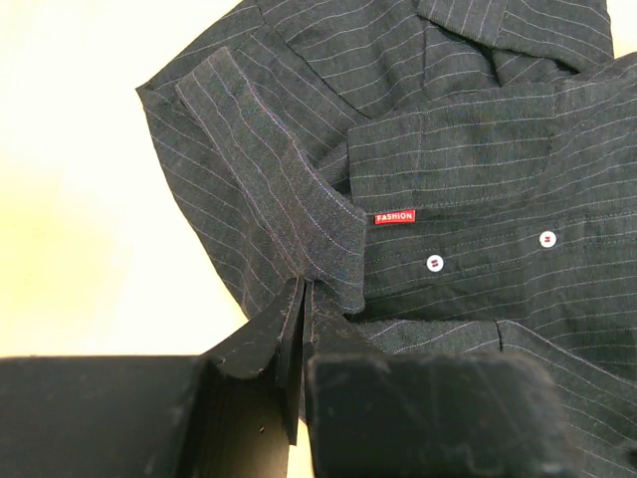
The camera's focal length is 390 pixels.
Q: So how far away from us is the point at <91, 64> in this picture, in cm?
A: Roughly 24.4 cm from the viewpoint.
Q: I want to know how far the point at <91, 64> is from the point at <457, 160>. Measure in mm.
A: 237 mm
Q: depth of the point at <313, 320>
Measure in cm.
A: I'd estimate 9.9 cm.
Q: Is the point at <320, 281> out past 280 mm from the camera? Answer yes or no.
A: no
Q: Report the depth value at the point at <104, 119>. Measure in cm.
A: Maybe 24.6 cm.
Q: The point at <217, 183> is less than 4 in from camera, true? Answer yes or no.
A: no
